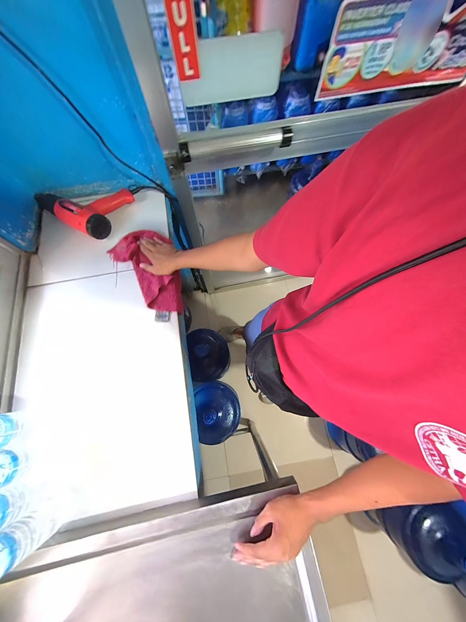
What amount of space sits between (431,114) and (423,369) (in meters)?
0.191

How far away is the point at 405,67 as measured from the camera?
0.482 m

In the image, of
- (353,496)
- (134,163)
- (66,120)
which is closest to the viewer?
(353,496)

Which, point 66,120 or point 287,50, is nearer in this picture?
point 66,120

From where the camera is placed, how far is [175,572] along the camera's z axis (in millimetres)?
381

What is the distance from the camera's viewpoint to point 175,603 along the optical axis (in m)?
0.366

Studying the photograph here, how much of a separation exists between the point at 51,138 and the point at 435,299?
85.8 cm

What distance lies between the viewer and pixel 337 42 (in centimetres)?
41.7

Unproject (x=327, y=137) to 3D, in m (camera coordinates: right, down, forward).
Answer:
(0.268, -0.490, 0.590)

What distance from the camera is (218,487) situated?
42.00 inches

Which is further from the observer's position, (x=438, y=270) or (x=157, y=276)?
(x=157, y=276)

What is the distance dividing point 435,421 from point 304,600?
1.463 ft

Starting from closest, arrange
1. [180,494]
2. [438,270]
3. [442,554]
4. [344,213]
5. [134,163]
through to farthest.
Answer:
1. [438,270]
2. [344,213]
3. [180,494]
4. [134,163]
5. [442,554]

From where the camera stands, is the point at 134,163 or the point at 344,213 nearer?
the point at 344,213

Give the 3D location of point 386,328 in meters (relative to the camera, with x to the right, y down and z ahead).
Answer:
(0.148, 0.017, 0.201)

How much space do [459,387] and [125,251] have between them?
696mm

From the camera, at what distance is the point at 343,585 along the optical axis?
0.980 meters

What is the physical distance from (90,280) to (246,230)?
135.9 centimetres

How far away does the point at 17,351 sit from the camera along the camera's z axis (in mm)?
547

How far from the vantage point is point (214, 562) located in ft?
1.262

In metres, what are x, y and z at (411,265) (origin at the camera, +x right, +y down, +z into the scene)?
(0.140, -0.036, 0.165)

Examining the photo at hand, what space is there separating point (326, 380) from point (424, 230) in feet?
0.805

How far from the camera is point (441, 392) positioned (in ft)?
0.596
